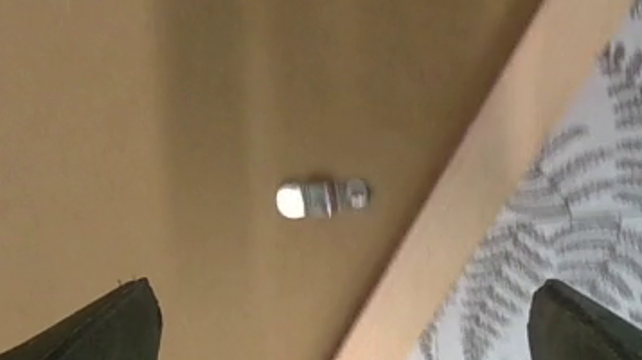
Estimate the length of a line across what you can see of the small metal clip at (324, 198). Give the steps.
Actual size ~ 2.5 cm
Edge pixels: (276, 198), (371, 198)
Size in the image = 371 - 276 = 95 px
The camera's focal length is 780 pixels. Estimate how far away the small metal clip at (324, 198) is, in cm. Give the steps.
Distance = focal length * actual size / size in the image = 780 * 2.5 / 95 = 20.5 cm
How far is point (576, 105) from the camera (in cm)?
18.1
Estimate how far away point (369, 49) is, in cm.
18.2
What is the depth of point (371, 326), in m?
0.200
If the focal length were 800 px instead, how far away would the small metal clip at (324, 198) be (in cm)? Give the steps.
Distance = focal length * actual size / size in the image = 800 * 2.5 / 95 = 21.1 cm
